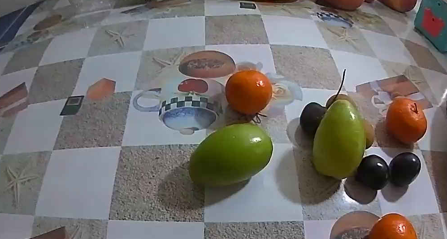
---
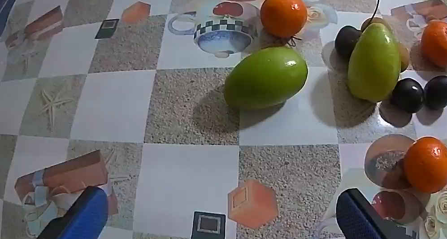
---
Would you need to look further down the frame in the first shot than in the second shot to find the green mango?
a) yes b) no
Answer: a
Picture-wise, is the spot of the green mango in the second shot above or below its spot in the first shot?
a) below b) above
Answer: b
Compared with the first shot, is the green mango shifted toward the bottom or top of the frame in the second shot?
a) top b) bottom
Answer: a
